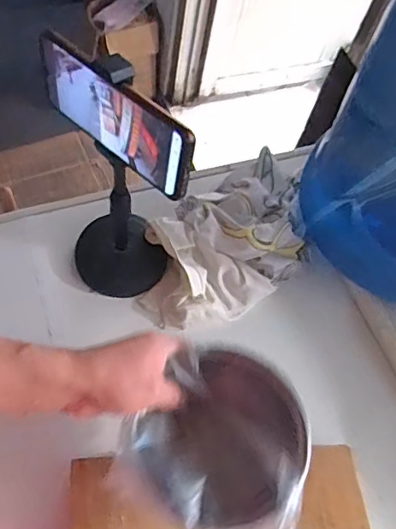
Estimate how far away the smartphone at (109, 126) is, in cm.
42.2
